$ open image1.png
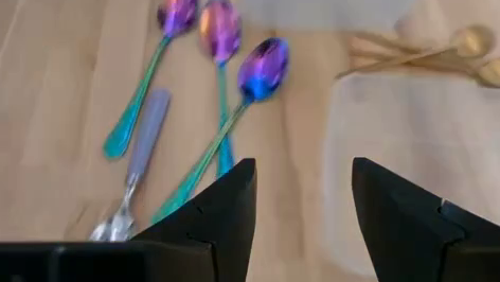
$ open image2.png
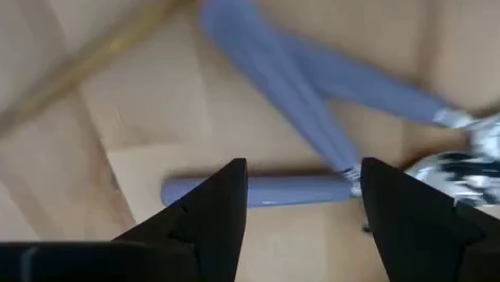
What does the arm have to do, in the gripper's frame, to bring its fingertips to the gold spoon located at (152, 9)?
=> left 0.051 m; up 0.048 m; forward 0.020 m
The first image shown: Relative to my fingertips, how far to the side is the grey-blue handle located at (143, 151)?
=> left 0.125 m
